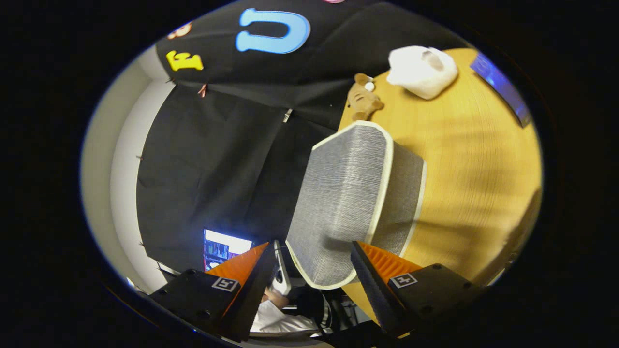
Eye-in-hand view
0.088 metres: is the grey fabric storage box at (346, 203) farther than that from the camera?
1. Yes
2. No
1. Yes

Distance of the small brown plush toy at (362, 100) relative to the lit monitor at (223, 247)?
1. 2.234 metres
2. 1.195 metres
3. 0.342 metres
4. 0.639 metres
2. 1.195 metres

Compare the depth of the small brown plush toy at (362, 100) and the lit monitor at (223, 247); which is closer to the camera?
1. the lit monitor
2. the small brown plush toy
2. the small brown plush toy

